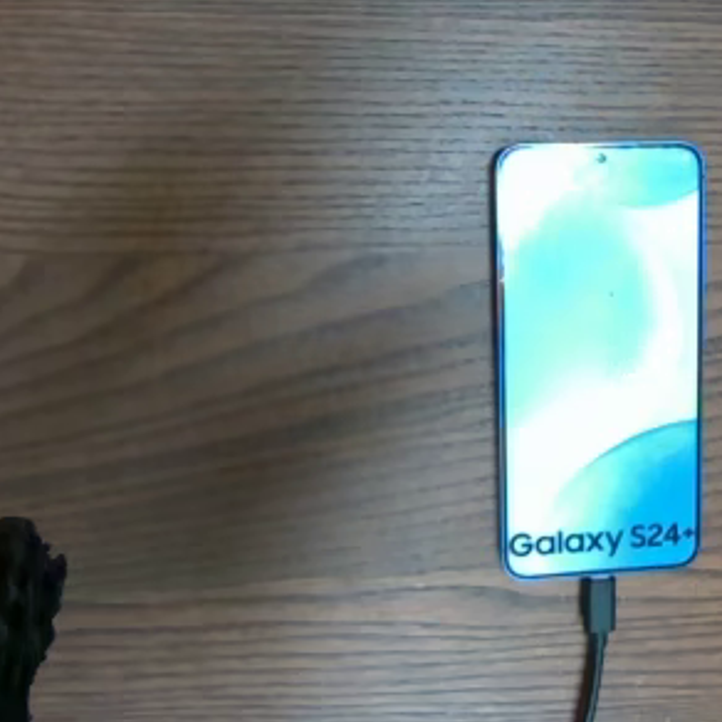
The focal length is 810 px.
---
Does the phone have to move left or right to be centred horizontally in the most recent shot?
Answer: left
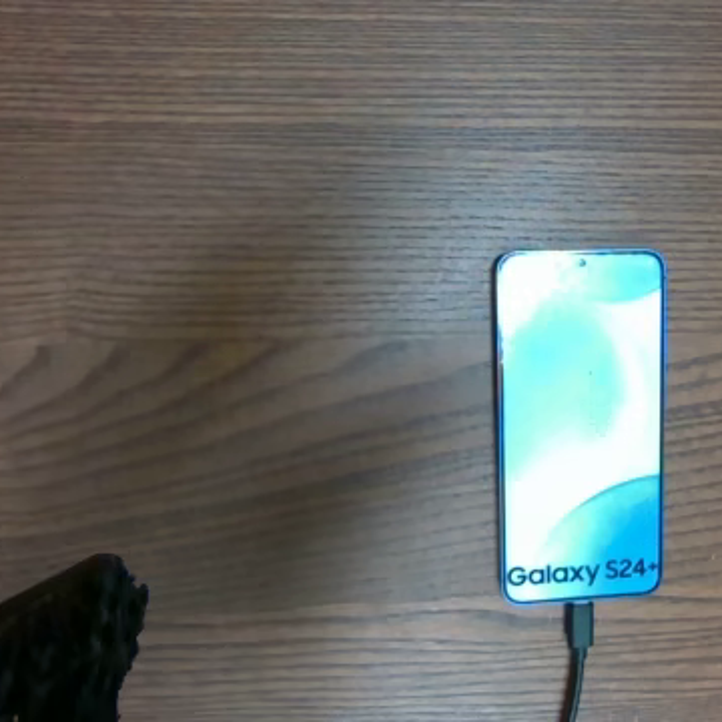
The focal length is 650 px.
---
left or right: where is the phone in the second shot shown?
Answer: right
